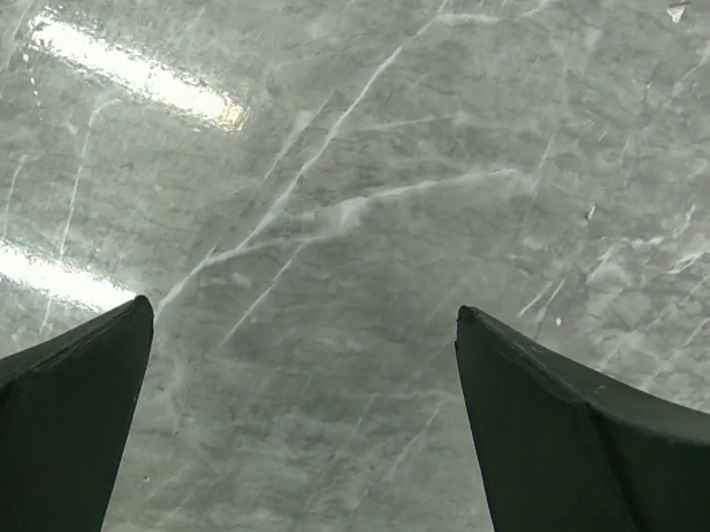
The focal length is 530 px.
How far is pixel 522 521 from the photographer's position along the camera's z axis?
103 mm

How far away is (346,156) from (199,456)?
0.149 m

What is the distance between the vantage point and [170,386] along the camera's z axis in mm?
226

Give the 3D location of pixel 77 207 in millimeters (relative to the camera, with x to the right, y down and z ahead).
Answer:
(-112, -24, 205)

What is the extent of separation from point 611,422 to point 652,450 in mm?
10

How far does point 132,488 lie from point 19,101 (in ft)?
0.556

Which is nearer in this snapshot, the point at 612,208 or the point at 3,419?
the point at 3,419

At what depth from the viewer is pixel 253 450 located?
24.0 cm

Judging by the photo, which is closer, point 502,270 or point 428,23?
point 428,23

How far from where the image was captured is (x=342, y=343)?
242 mm

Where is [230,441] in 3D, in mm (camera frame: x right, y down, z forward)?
(-56, 79, 236)

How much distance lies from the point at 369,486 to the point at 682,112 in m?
0.241

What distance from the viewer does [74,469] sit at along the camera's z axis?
0.103m

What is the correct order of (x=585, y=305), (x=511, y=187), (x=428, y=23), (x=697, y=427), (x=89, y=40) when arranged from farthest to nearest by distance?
(x=585, y=305) > (x=511, y=187) > (x=428, y=23) > (x=89, y=40) > (x=697, y=427)

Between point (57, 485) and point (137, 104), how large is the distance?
0.155 metres

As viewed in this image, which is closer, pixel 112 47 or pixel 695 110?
pixel 112 47

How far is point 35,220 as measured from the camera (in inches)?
7.95

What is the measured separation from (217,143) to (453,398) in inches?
6.41

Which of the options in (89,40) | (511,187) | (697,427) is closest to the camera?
(697,427)

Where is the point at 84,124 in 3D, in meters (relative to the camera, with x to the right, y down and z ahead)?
(-0.108, -0.056, 0.201)

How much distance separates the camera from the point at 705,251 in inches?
11.15

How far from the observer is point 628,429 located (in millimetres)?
68

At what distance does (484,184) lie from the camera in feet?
0.809
